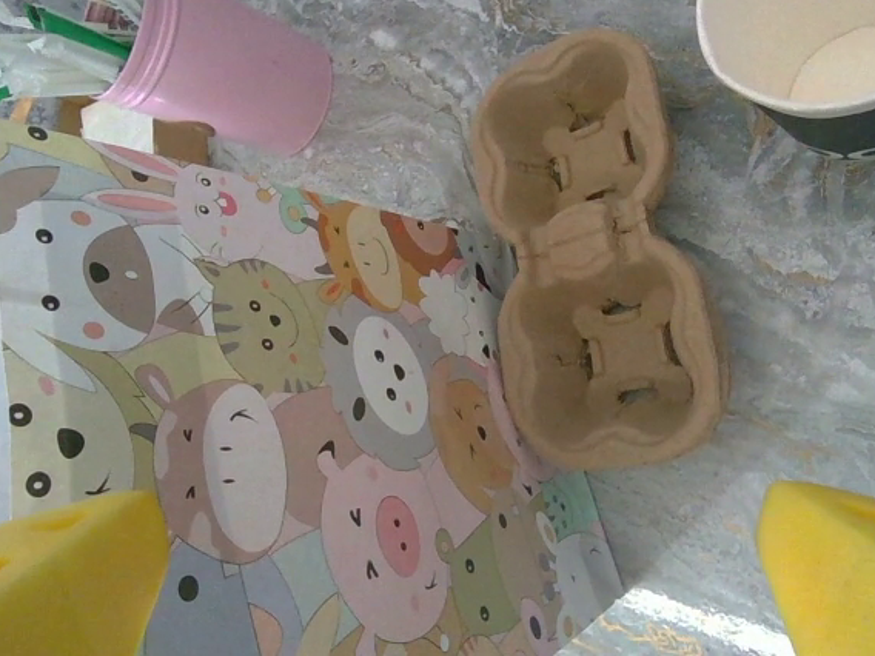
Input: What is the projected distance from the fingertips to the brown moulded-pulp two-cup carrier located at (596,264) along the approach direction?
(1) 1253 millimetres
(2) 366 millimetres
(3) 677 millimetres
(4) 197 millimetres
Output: 4
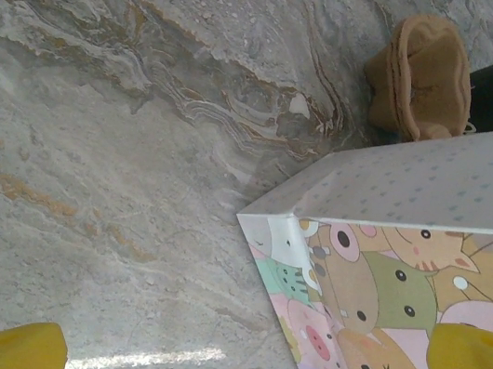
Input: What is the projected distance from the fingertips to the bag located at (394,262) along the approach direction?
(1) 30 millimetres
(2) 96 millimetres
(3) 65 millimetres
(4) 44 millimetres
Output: 3
